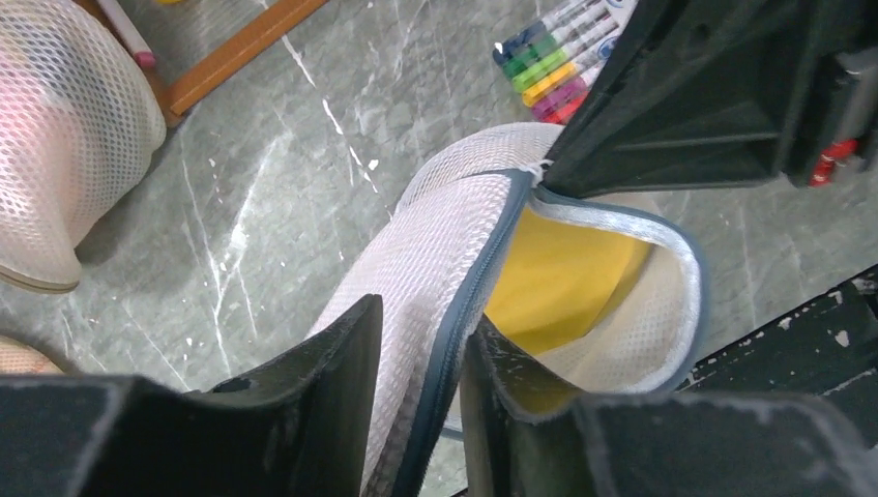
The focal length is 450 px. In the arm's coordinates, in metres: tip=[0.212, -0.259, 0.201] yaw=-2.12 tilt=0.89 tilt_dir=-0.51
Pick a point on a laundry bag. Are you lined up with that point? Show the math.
Laundry bag: pixel (81, 114)
Where the gripper would land if lowered vertically: (419, 303)
Gap right in the picture ≈ -0.206 m
Gap up in the picture ≈ 0.095 m
Picture right, in the arm's axes = (cos(yaw), sin(yaw)) = (cos(-2.12), sin(-2.12)) = (-0.522, -0.853)
Picture up, in the arm's axes = (-sin(yaw), cos(yaw)) = (0.853, -0.522)
Move = gap right * picture right + gap up * picture up = -0.206 * (-0.522, -0.853) + 0.095 * (0.853, -0.522) = (0.189, 0.126) m
Goal = tip + move = (0.212, -0.259) + (0.189, 0.126) = (0.401, -0.133) m
Distance to move = sqrt(0.189^2 + 0.126^2) = 0.227 m
Lined up (within 0.02 m)? 0.227 >= 0.02, so no
